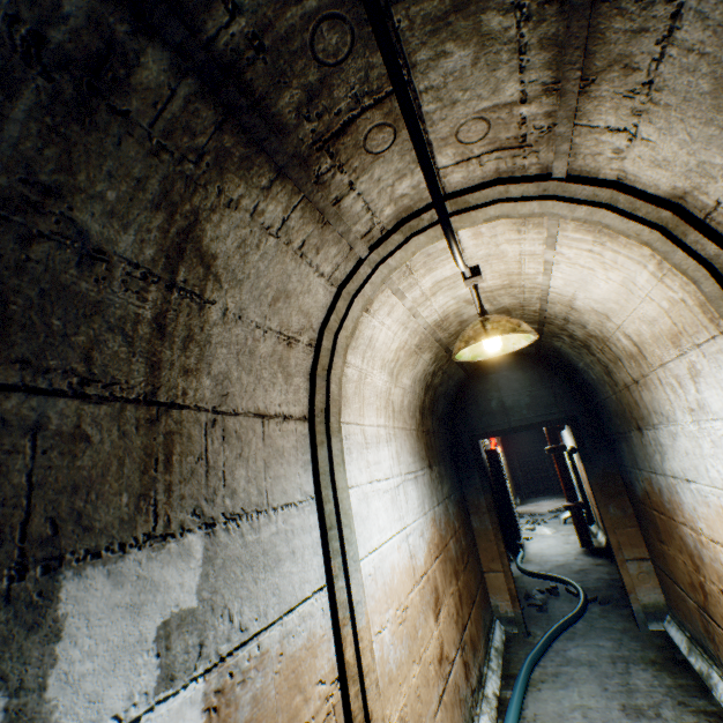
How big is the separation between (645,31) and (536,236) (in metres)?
1.07

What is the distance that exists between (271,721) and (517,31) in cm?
202

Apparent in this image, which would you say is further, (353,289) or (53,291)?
(353,289)

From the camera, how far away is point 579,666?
3.36 meters

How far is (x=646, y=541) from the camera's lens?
12.3 ft

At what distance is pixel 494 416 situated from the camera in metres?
4.70

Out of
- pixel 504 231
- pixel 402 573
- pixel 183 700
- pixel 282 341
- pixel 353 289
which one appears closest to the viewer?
pixel 183 700

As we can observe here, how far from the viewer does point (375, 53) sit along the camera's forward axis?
1006 millimetres

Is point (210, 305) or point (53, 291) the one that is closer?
point (53, 291)

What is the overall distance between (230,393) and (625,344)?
2497 mm

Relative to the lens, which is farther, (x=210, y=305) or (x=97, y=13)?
(x=210, y=305)

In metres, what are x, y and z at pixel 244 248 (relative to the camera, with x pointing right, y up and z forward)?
(-0.39, 0.37, 1.22)

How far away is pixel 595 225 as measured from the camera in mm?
1587

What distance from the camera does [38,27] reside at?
0.66m

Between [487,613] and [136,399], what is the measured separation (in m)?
4.51

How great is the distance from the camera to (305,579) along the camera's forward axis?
1.38 m

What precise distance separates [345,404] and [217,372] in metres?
0.95

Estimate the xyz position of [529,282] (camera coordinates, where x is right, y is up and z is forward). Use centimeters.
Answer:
(113, 53, 248)

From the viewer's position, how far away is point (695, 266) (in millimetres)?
1290

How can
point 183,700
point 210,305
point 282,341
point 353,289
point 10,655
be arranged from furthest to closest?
point 353,289 > point 282,341 > point 210,305 > point 183,700 > point 10,655

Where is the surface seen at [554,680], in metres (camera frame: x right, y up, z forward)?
(1.68, -2.77, 3.23)

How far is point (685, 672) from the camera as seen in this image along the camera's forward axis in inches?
119

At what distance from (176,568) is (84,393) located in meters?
0.49
